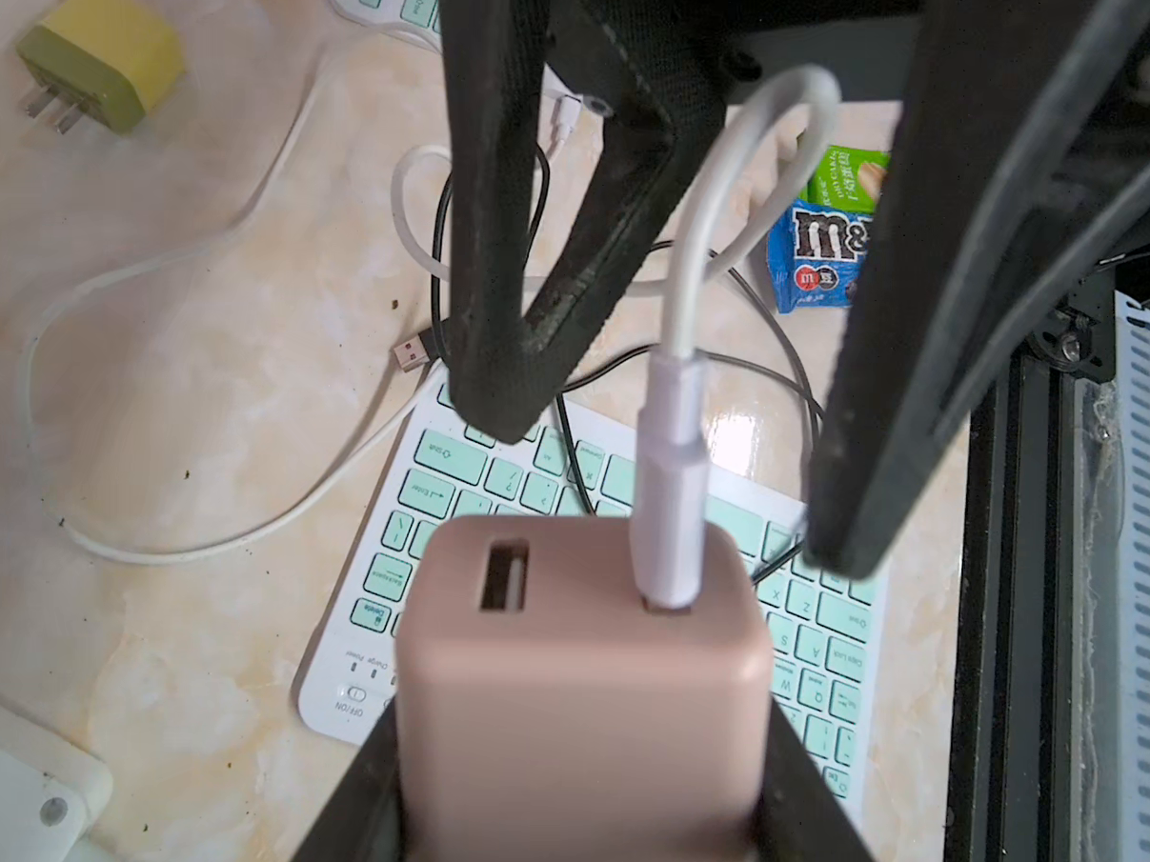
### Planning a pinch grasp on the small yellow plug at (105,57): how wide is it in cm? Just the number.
6.4

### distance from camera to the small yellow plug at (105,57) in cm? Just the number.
26.3

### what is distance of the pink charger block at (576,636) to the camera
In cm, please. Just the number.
6.6

